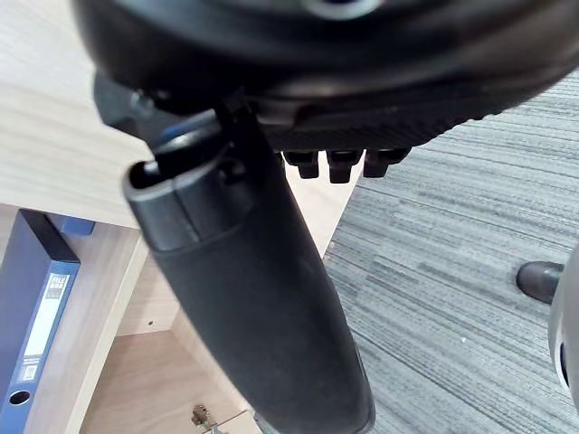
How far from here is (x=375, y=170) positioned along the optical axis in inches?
5.11

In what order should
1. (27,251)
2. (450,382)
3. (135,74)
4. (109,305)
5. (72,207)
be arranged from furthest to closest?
1. (450,382)
2. (27,251)
3. (109,305)
4. (72,207)
5. (135,74)

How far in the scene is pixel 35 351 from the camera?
15.67 inches

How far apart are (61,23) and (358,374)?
0.968 feet

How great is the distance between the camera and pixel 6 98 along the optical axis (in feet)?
0.625

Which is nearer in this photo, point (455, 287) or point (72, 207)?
point (72, 207)

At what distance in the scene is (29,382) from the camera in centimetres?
40.4

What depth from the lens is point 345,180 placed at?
144mm

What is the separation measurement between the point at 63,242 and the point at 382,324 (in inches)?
24.36

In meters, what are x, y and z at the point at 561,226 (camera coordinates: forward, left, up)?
(0.477, -0.465, -0.012)

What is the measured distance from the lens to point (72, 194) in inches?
9.66

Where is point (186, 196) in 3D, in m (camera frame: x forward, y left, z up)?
(0.046, 0.018, 0.004)

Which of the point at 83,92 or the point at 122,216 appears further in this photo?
the point at 122,216

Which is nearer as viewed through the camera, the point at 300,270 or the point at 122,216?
the point at 300,270

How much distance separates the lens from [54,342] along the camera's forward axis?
409mm

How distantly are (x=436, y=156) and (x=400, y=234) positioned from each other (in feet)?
0.624

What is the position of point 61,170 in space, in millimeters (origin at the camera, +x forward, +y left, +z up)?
(232, 200, 42)

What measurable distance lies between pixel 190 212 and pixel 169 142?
15 millimetres

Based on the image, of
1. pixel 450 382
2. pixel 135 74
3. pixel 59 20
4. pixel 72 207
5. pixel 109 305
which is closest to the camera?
pixel 135 74

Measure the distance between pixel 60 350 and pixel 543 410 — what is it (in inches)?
30.16

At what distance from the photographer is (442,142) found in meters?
0.611

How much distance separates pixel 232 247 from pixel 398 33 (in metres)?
0.043

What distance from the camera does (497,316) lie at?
0.500 meters
